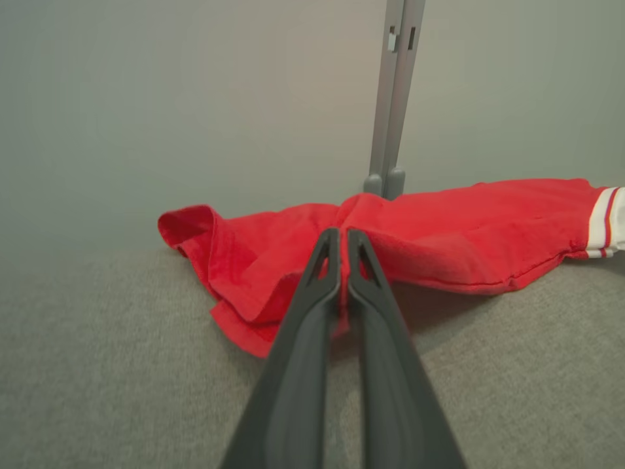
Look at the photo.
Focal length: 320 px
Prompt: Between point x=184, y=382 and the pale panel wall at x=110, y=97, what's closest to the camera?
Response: point x=184, y=382

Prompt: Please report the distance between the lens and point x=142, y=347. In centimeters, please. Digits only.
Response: 18.8

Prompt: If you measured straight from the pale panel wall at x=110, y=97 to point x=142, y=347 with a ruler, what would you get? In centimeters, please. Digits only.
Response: 38.3

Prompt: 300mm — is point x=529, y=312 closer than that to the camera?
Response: Yes.

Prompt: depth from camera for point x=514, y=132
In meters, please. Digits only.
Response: 0.652

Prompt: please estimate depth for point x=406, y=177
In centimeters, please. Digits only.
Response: 65.0

